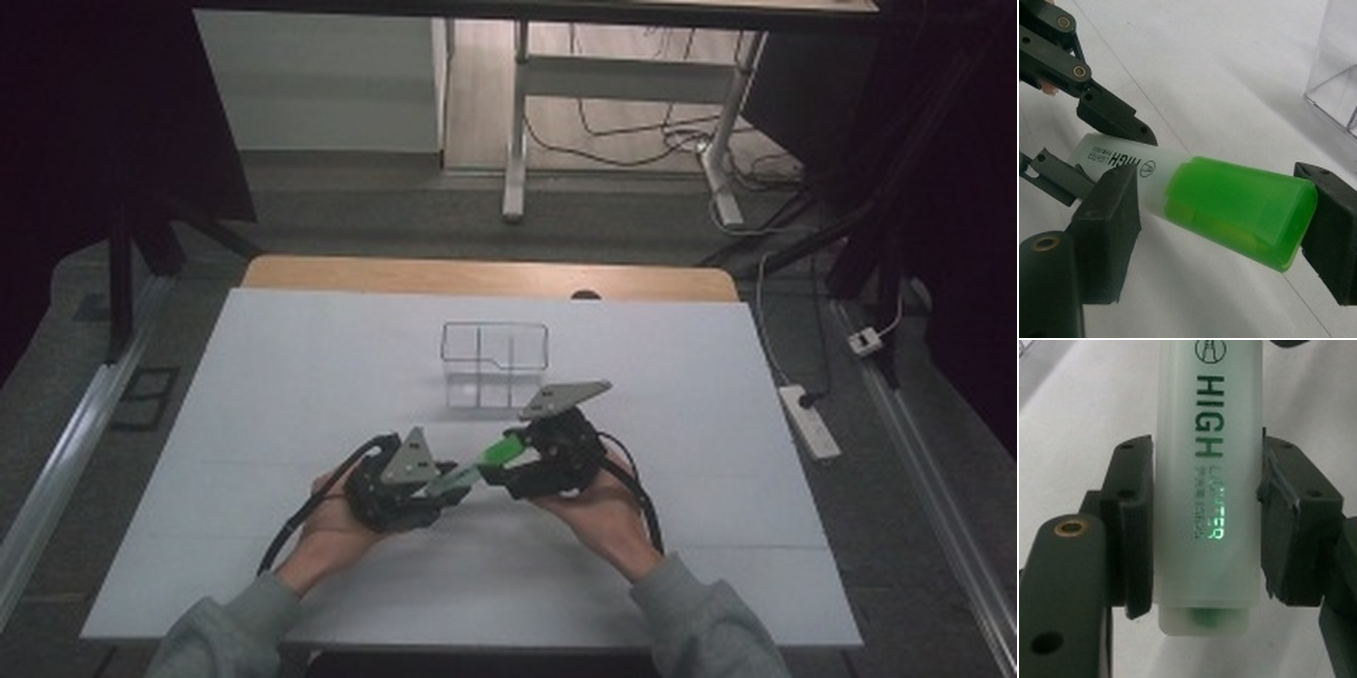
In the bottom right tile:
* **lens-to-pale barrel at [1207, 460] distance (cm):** 7.8
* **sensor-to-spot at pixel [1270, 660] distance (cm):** 12.9
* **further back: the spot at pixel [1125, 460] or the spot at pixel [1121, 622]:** spot at pixel [1121, 622]
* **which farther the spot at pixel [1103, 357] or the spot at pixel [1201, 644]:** spot at pixel [1103, 357]
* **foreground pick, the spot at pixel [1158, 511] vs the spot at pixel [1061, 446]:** spot at pixel [1158, 511]
